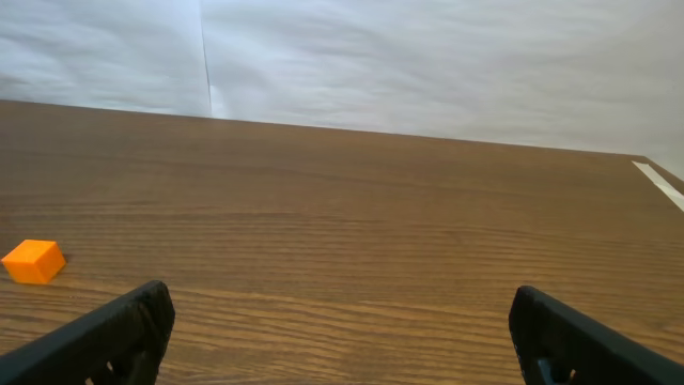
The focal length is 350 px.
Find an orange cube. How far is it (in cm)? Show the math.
Position in the image: (33, 262)
Edges: (19, 243), (50, 280)
Apparent size = √((50 - 19)² + (280 - 243)²) = 48 px
True size ≈ 4.1 cm
Distance = focal length × true size / apparent size = 350 × 4.1 / 48 = 29.9 cm
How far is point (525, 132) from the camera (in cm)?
63.0
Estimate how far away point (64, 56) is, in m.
0.579
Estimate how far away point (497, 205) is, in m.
0.469
